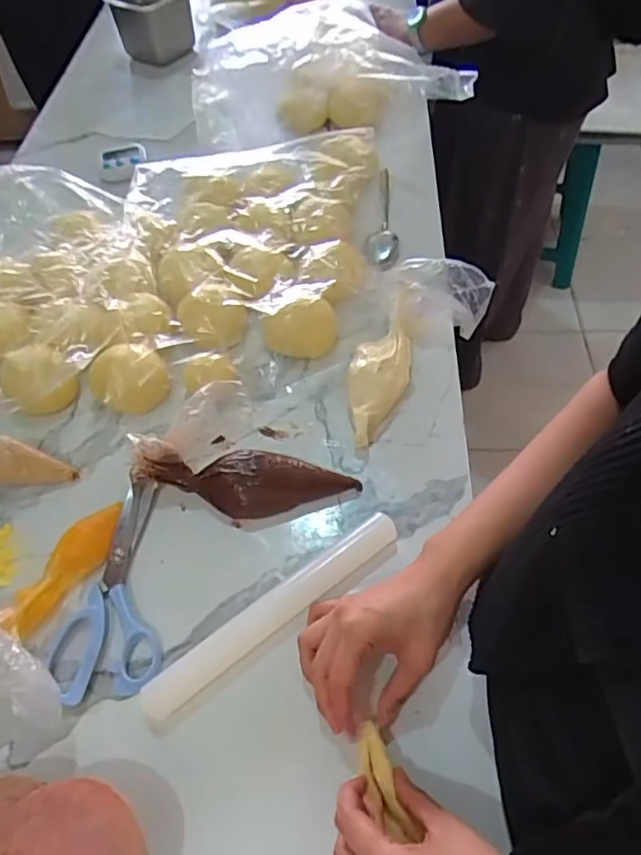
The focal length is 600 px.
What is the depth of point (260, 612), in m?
0.45
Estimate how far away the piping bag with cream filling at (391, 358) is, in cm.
56.8
